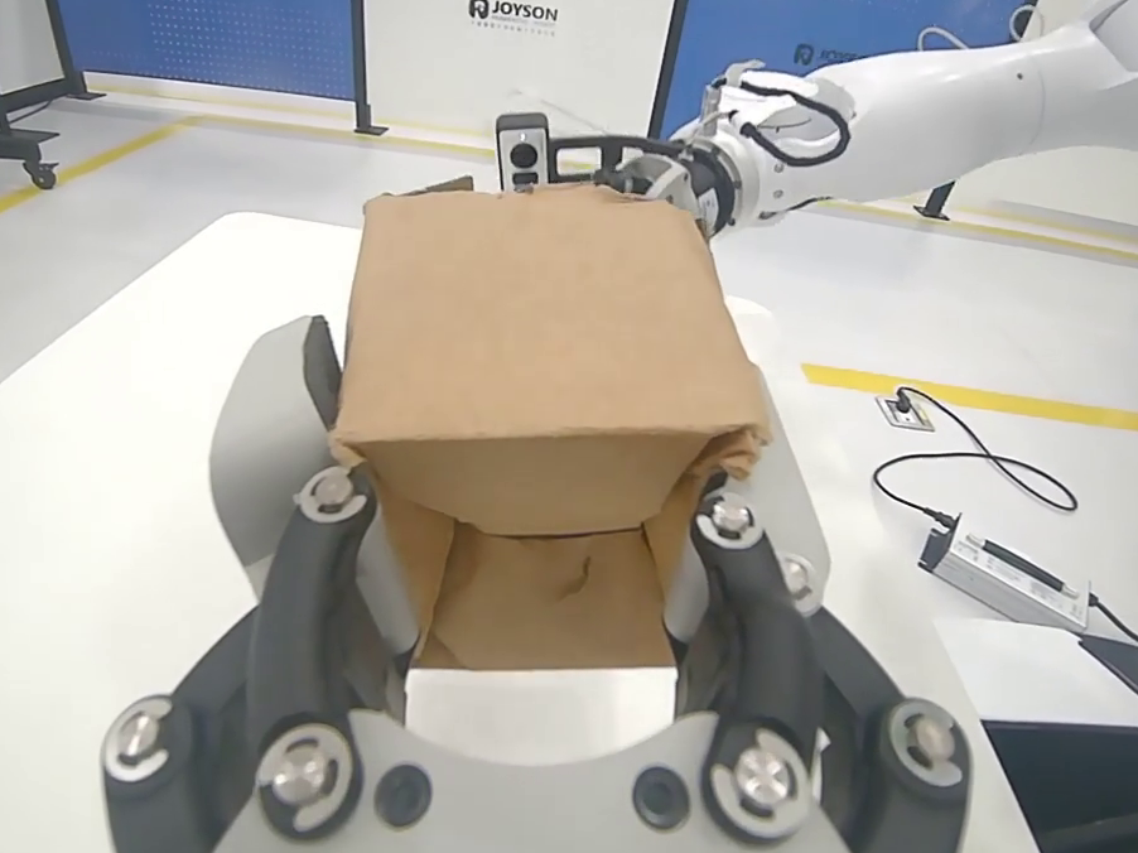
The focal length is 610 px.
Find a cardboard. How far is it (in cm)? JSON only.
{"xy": [550, 376], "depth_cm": 10.5}
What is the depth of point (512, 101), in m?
2.892
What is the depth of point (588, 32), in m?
2.672
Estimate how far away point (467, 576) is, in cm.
12.6
